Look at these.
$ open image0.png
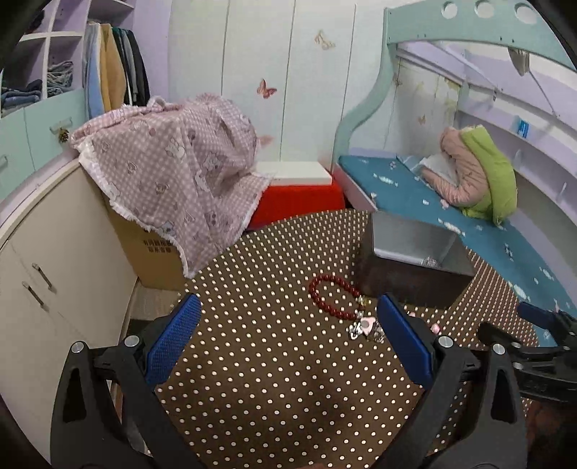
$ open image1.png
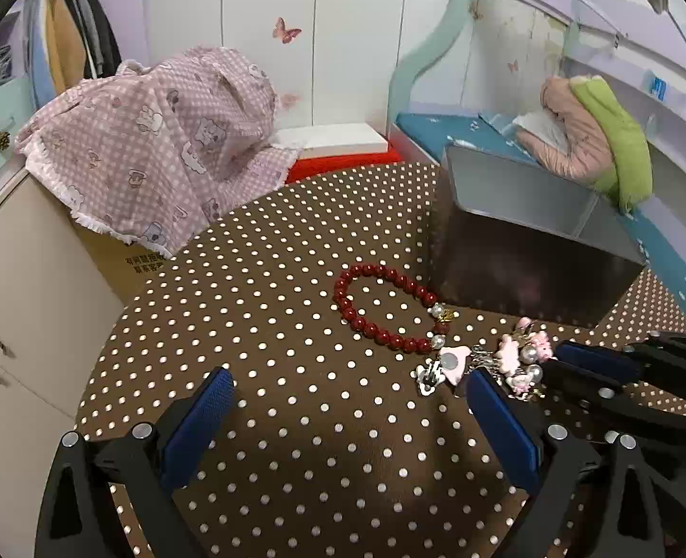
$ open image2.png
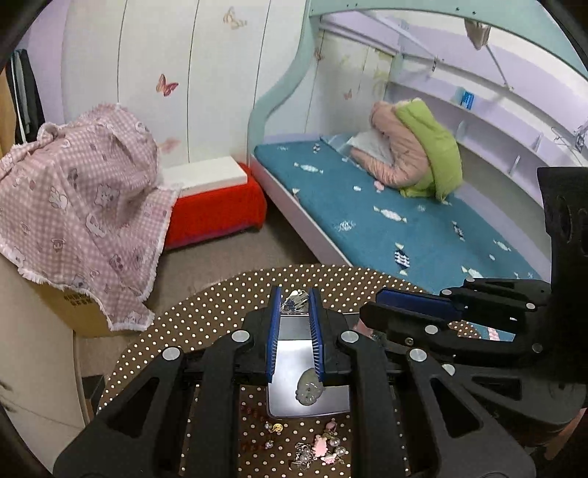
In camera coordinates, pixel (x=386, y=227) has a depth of 91 cm.
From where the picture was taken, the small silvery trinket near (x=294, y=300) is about 13 cm away.
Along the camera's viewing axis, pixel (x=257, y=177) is 132 cm out.
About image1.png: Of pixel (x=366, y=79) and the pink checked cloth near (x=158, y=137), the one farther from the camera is pixel (x=366, y=79).
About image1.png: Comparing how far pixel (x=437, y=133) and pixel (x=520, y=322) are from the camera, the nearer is pixel (x=520, y=322).
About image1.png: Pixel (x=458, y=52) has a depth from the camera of 106 cm.
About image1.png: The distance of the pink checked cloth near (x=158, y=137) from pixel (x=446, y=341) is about 66 cm.
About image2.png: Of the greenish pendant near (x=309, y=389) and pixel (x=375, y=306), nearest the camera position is pixel (x=375, y=306).
